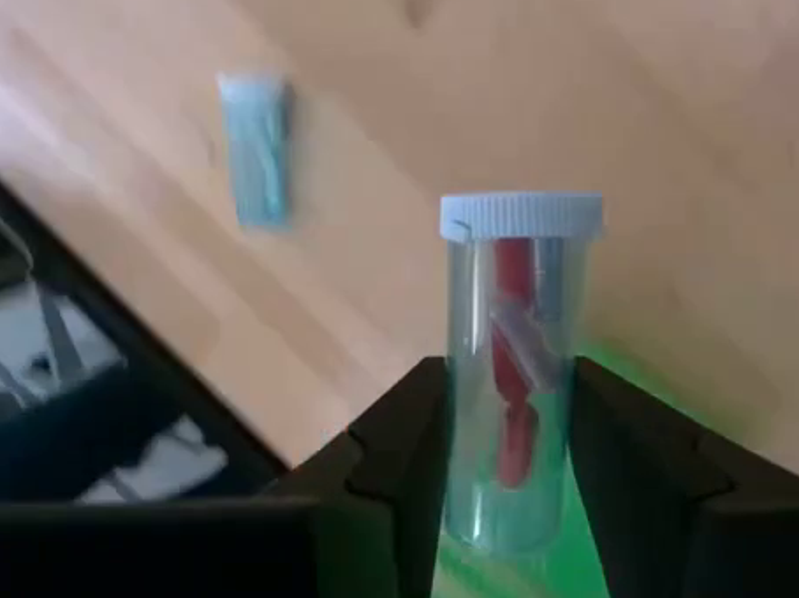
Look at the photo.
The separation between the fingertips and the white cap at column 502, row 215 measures 36 mm.
